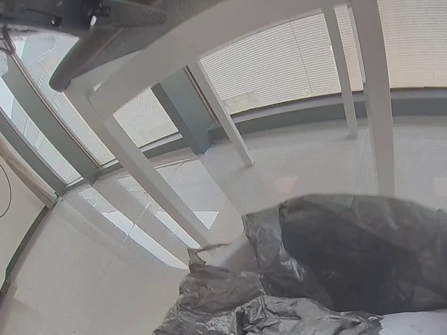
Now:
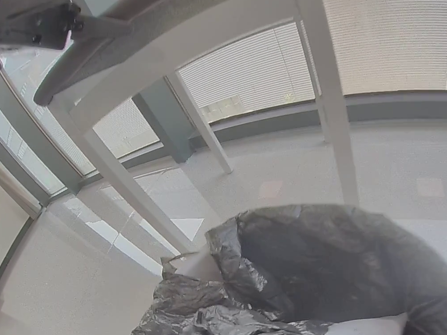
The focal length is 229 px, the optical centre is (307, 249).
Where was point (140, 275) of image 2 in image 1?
[156, 267]
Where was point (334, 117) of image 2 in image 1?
[379, 109]
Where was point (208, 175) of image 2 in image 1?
[227, 168]
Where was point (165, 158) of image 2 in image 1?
[183, 149]
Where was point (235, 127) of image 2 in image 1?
[256, 119]
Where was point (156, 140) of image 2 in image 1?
[175, 131]
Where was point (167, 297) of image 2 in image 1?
[193, 291]
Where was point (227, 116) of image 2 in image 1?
[247, 108]
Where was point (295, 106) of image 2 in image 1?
[317, 100]
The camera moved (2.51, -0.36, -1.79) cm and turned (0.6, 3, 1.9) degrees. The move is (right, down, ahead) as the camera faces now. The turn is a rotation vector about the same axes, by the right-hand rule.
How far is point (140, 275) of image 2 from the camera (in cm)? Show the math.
In image 1: (156, 267)
Lens distortion: too large to triangulate
Estimated depth ≈ 56.4 cm
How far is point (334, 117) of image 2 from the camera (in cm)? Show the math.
In image 1: (379, 109)
Lens distortion: too large to triangulate
Estimated depth ≈ 24.9 cm
